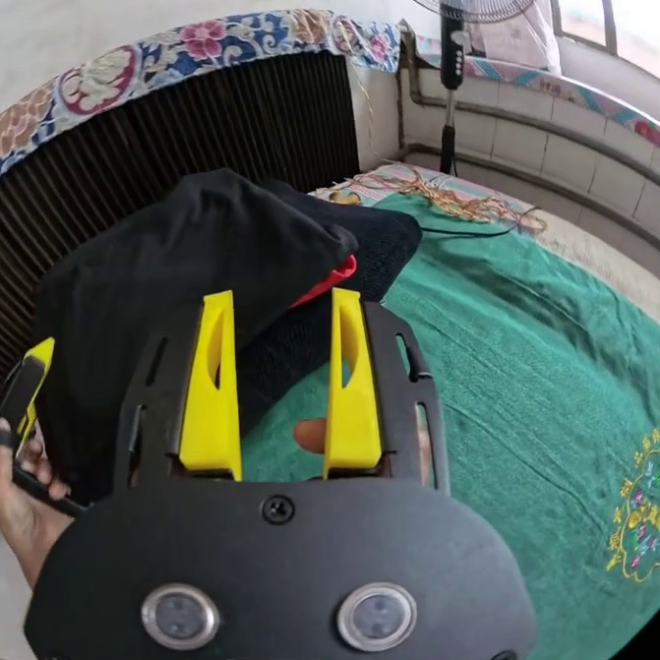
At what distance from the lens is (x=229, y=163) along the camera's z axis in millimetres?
797

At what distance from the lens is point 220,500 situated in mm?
48

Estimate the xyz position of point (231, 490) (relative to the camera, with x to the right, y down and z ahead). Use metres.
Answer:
(-0.019, 0.034, 0.050)

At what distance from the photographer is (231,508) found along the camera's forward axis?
47 millimetres

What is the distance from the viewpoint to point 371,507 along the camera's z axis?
0.051 m

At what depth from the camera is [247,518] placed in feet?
0.152

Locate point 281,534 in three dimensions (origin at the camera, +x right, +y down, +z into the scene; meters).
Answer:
(-0.008, 0.040, 0.045)

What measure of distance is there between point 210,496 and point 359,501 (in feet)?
0.100

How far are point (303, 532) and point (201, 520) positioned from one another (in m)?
0.020

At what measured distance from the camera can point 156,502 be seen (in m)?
0.044

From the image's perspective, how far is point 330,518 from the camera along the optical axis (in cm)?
4.9

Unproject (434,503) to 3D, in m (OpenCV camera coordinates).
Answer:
(0.024, 0.038, 0.053)

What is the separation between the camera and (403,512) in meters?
0.051

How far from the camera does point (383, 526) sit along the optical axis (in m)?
0.048
